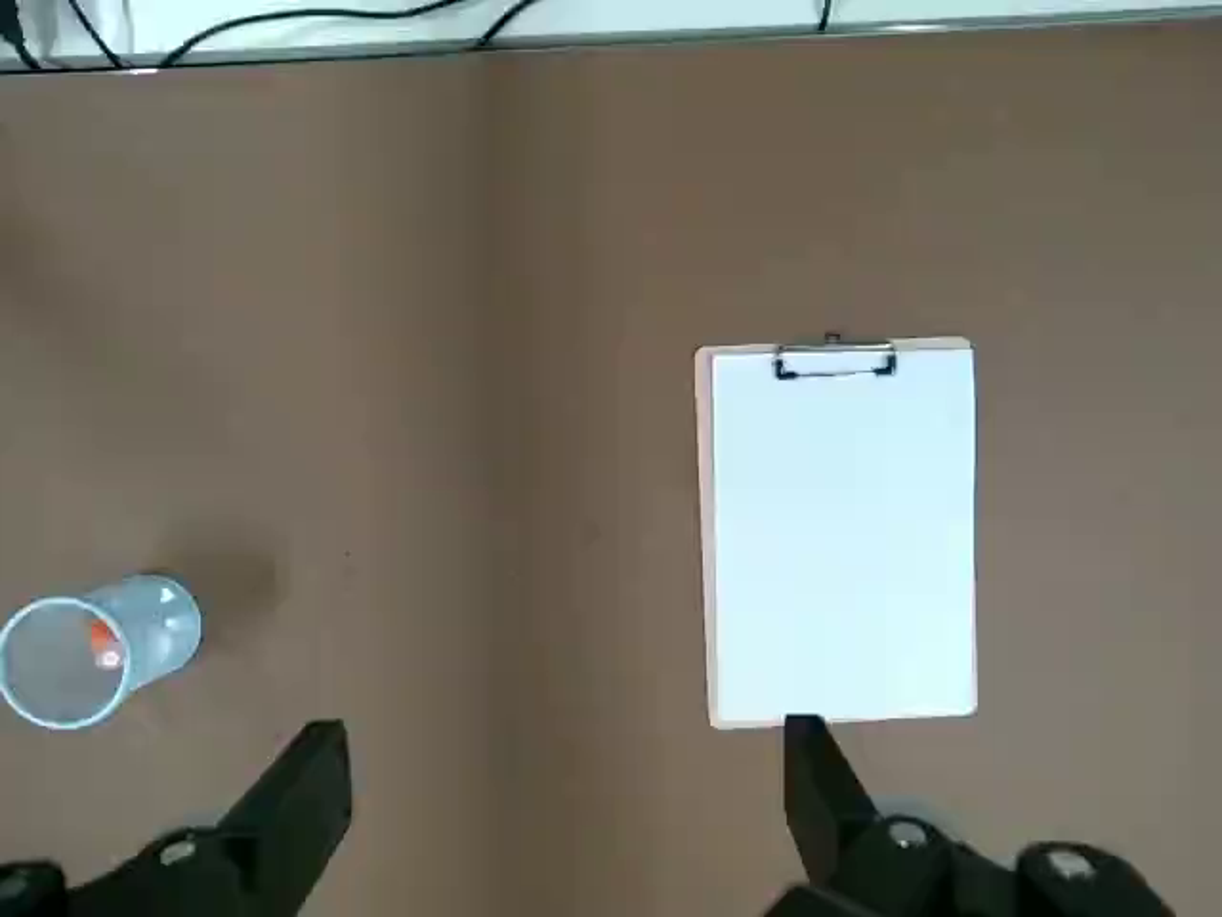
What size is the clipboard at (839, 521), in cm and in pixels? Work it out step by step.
True size ≈ 31.6 cm
Endpoints: (833, 335), (847, 720)
Size in pixels = √((847 - 833)² + (720 - 335)²) = 385 px
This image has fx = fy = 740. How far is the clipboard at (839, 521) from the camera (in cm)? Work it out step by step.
Distance from the camera = focal length × true size / size in pixels = 740 × 31.6 / 385 = 60.7 cm
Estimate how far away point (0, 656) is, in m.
0.491
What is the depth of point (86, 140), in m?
0.578
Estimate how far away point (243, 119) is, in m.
0.580
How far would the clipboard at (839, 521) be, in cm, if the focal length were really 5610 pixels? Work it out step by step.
Distance from the camera = focal length × true size / size in pixels = 5610 × 31.6 / 385 = 460.5 cm
